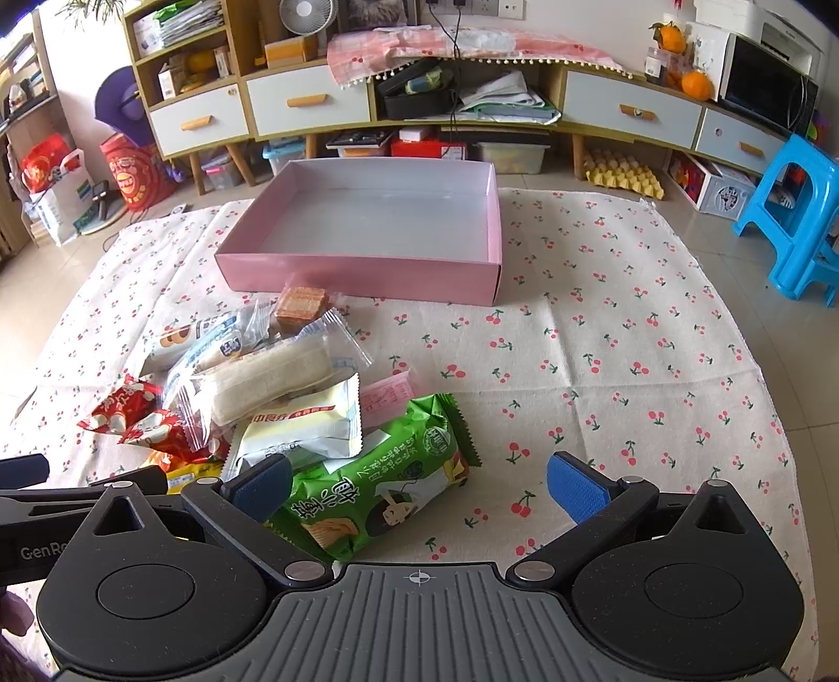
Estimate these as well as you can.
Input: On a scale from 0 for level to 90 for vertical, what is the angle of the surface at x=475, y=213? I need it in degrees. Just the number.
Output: 1
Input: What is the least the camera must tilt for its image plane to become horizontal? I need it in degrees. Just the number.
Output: 40
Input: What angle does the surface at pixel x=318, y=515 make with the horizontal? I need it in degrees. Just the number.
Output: 48
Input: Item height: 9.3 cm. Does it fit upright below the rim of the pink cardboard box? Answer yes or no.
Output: no
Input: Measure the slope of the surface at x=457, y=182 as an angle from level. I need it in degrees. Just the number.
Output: 81
